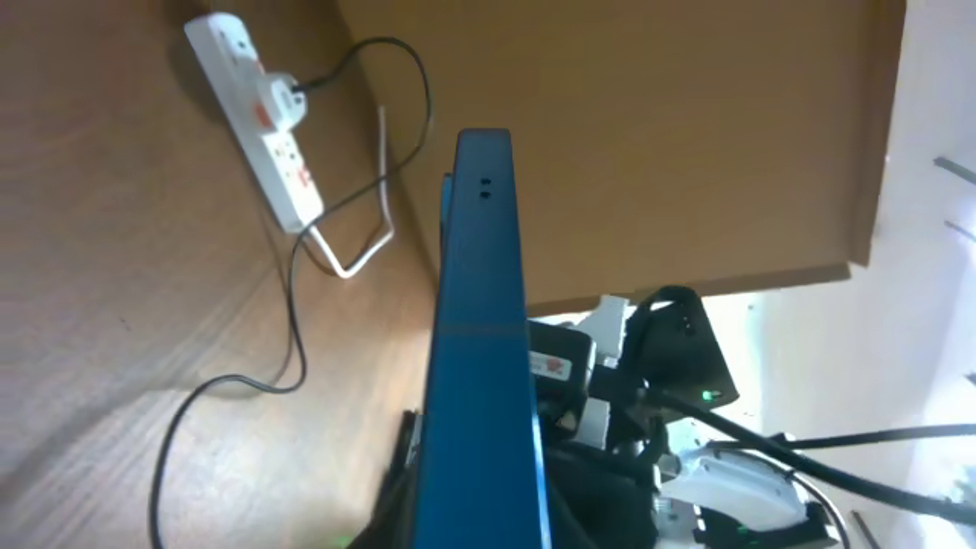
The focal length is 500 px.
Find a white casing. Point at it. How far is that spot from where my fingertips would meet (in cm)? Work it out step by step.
Where the fingertips would meet: pixel (484, 451), depth ≈ 9.5 cm
White casing: pixel (218, 37), depth ≈ 42.7 cm
Forward = object depth − fingertip depth = 42.7 − 9.5 = 33.2 cm
Right of the fingertips ≈ -23.4 cm
Down from the fingertips ≈ -24.1 cm
Straight-line distance = √(forward² + right² + down²) = √(33.2² + (-23.4)² + (-24.1)²) = 47.2 cm
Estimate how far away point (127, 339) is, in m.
0.317
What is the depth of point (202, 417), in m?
0.365
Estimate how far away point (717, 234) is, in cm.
90.8
